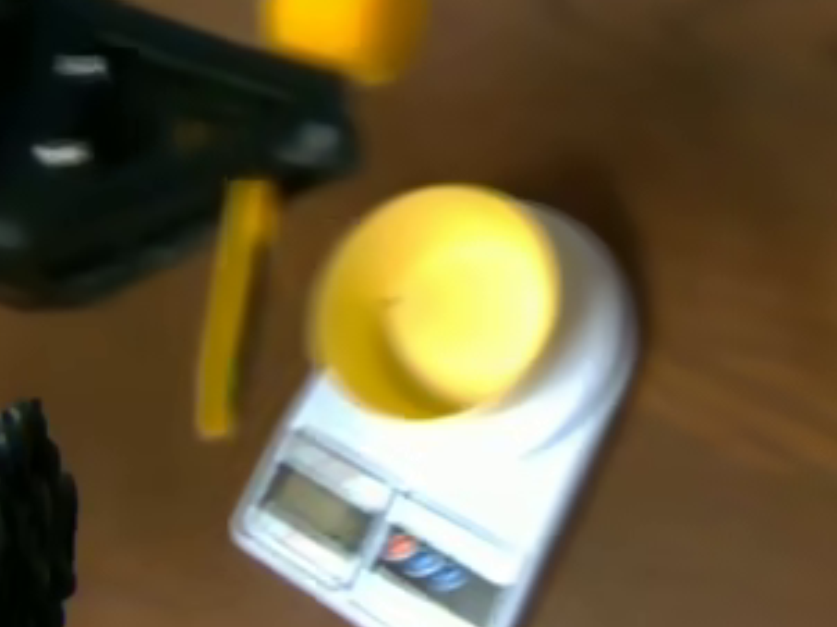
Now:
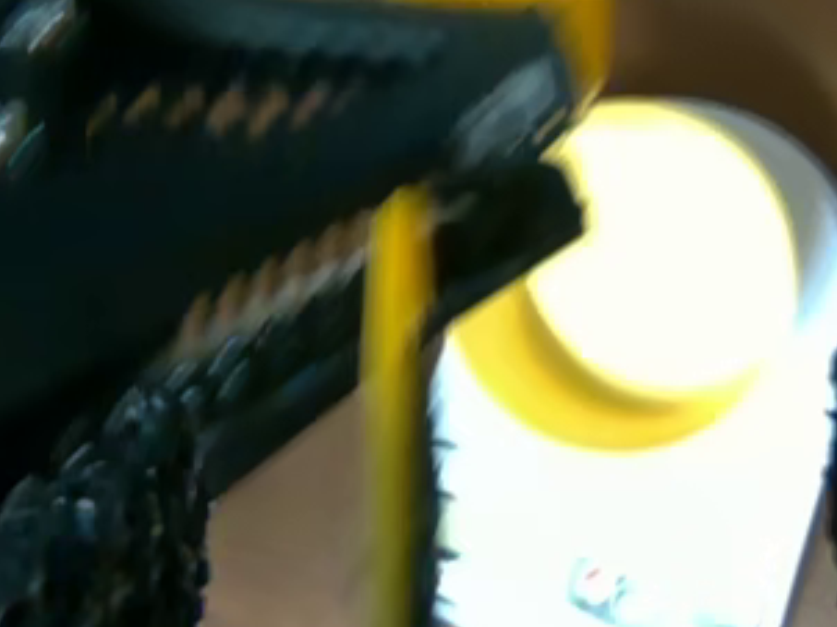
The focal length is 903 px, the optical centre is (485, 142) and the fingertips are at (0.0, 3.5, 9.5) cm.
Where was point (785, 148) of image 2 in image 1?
[579, 241]
